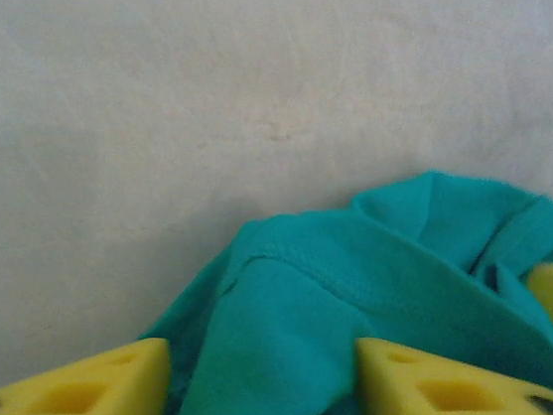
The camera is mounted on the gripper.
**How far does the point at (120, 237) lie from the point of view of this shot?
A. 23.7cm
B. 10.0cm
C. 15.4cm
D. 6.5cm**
B

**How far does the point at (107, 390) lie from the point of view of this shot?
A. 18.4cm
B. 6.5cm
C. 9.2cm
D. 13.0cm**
B

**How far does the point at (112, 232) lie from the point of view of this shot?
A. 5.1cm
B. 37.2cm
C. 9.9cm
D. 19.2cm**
C

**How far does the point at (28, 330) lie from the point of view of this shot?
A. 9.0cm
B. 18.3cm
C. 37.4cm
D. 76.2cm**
A

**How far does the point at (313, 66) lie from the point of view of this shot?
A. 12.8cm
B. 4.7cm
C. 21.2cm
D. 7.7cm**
A

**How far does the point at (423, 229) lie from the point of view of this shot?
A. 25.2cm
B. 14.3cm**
B

